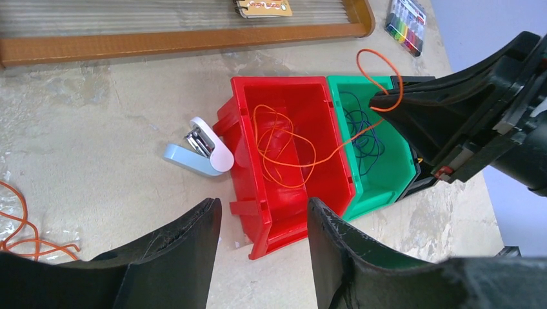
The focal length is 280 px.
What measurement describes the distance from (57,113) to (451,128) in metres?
0.335

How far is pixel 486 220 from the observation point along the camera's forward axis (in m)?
0.614

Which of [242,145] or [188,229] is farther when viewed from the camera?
[242,145]

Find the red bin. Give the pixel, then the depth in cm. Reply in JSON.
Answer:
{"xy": [277, 81], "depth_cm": 28.5}

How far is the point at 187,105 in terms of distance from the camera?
31.2 cm

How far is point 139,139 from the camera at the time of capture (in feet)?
0.917

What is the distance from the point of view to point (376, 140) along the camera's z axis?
16.08 inches

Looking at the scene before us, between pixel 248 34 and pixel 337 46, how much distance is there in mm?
183

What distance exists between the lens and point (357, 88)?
0.363 meters

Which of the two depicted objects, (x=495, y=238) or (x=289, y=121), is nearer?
(x=289, y=121)

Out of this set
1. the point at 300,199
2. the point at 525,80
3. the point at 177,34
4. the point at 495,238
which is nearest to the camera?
the point at 525,80

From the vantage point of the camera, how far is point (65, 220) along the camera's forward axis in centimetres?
23.8

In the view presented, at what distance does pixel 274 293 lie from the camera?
0.325 metres

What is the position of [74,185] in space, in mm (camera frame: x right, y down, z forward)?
(-182, 25, 246)

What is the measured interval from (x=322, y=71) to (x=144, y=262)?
0.412 metres

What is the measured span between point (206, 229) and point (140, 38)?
243mm

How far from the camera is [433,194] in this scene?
527mm

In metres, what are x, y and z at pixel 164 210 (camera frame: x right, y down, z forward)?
(-0.115, 0.054, 0.280)
